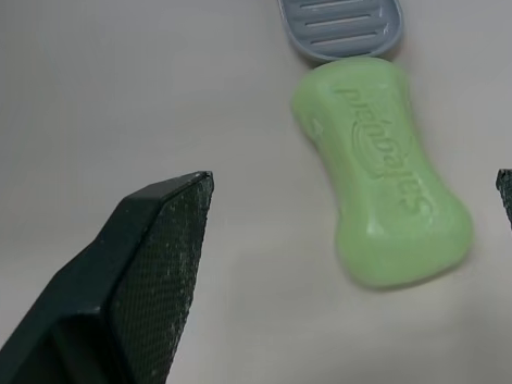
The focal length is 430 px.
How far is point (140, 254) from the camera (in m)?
0.06
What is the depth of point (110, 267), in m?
0.06
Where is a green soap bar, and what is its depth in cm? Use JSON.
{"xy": [404, 228], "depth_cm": 14.3}
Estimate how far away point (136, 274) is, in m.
0.06
